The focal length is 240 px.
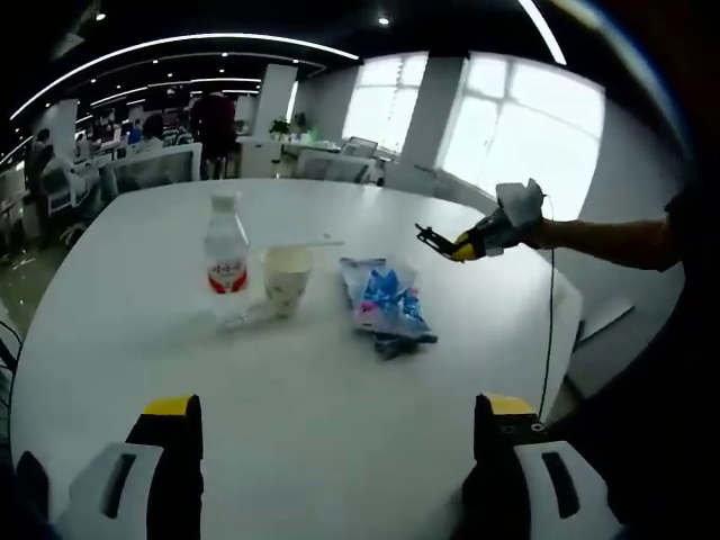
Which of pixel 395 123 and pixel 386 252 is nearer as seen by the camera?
pixel 386 252

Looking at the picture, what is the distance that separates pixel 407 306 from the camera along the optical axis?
33.5 cm

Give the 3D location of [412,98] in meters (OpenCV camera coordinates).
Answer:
(0.897, -2.699, 2.588)

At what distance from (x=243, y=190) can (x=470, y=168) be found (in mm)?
2620

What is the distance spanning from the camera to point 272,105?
11.366ft

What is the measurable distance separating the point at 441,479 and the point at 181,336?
0.38 metres

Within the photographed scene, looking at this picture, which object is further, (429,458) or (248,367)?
(248,367)

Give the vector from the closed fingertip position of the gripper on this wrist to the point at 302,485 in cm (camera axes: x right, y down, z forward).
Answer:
(-4.6, 15.0, 4.8)

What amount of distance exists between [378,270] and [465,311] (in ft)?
0.63

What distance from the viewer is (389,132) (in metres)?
3.16

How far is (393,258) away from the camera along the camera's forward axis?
0.52 m

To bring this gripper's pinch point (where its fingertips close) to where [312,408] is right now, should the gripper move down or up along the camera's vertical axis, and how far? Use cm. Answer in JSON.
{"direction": "down", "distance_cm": 9.1}

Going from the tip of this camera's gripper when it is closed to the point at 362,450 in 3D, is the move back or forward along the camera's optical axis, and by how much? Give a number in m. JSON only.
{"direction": "forward", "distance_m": 0.091}

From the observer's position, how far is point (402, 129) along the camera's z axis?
9.709 ft

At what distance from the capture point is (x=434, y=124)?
2409mm

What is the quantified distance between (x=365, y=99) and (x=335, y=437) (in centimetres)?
471.5

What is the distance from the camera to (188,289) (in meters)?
0.34

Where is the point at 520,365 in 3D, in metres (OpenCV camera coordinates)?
(0.315, 0.148, 0.342)

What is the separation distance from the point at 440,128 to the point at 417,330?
305.6cm

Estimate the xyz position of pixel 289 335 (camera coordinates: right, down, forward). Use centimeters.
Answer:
(-8.4, 7.0, 31.8)

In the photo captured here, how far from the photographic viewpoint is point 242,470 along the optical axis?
0.554ft

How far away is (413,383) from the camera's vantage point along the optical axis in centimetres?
29.4

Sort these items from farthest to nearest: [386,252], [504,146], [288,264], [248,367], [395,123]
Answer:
[395,123], [504,146], [386,252], [288,264], [248,367]

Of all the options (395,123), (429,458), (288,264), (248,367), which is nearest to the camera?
(429,458)

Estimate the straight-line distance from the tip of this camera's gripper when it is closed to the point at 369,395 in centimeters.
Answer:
17.1

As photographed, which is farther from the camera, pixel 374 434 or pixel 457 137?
pixel 457 137

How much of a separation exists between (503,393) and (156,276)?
2.080 ft
